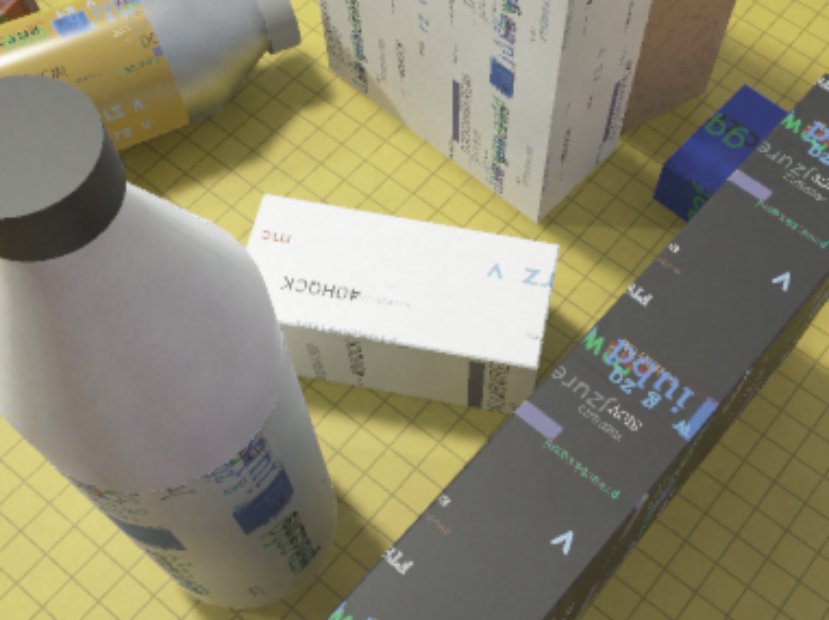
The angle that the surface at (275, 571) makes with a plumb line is 0°.
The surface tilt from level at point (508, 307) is 0°.
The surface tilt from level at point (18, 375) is 65°.
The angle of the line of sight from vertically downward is 30°.
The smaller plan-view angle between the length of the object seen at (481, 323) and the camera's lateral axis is 12°.
